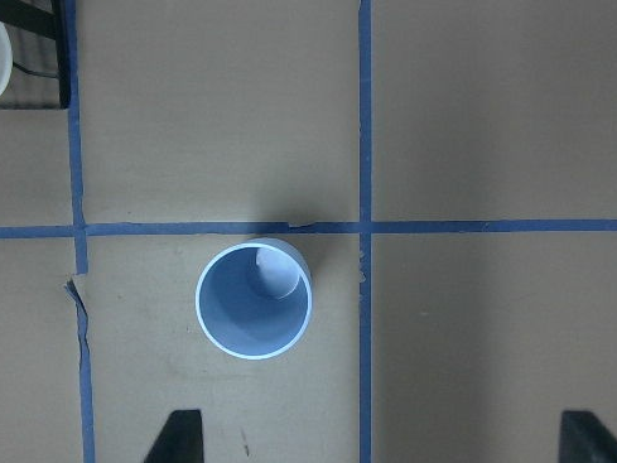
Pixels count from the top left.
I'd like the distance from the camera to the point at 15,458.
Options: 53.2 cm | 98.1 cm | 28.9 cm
53.2 cm
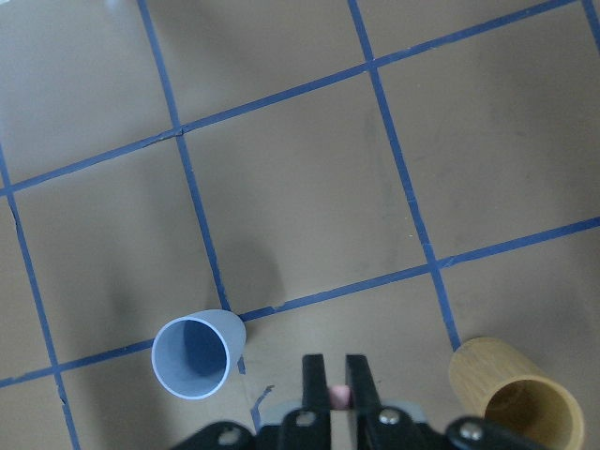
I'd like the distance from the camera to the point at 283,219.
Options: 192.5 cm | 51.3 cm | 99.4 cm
51.3 cm
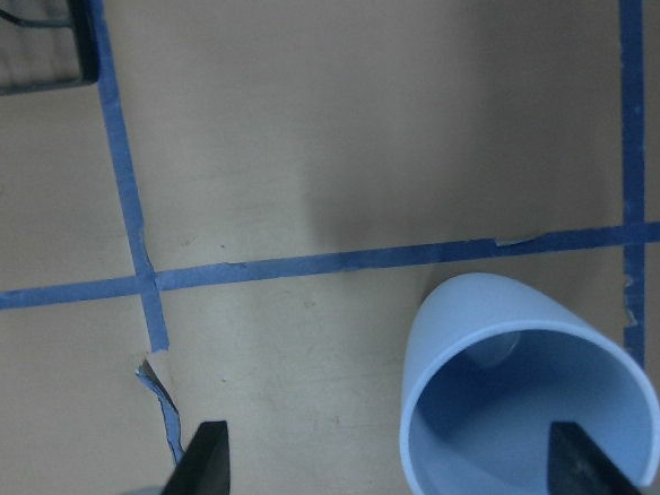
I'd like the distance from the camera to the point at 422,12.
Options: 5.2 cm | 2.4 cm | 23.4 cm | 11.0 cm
23.4 cm
